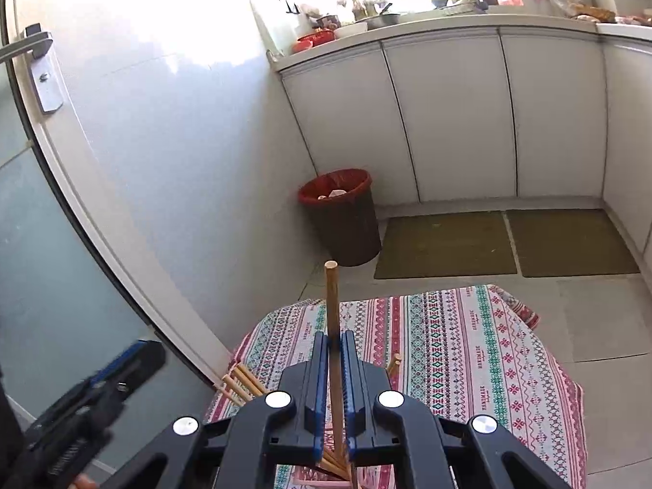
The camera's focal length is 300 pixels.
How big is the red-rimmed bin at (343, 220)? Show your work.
Actual size ≈ 37.0 cm
Edge pixels: (332, 172), (346, 266)
Size in pixels = √((346 − 332)² + (266 − 172)²) = 95 px
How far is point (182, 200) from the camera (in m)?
0.613
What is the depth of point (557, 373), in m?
0.342
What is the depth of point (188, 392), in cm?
49.5
